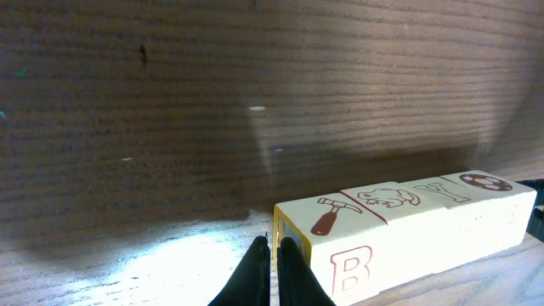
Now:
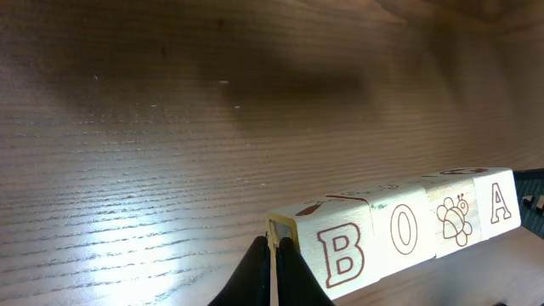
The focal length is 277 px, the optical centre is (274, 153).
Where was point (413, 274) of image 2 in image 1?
out of view
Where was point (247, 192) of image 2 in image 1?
hidden
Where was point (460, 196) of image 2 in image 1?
moved
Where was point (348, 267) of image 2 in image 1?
moved
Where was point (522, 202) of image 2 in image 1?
moved
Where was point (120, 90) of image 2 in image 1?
[57, 135]
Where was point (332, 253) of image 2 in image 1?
moved
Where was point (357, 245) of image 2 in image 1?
moved
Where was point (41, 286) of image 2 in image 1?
out of view
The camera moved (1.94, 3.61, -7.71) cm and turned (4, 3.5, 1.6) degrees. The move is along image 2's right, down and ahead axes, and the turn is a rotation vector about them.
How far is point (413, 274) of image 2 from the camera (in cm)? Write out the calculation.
In image 1: out of view, so can't triangulate
Estimated depth ~ 30.8 cm
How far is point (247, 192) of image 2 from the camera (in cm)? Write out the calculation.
In image 1: hidden, so can't triangulate
Estimated depth ~ 19.5 cm
